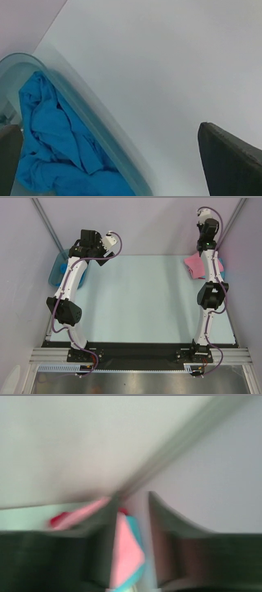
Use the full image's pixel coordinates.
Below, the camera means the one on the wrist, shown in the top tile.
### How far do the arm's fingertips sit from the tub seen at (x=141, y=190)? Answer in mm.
About 287 millimetres from the tub seen at (x=141, y=190).

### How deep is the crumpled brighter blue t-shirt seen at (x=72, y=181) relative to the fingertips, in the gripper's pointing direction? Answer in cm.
Around 13.1 centimetres to go.

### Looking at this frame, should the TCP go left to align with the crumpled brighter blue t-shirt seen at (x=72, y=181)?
Yes.

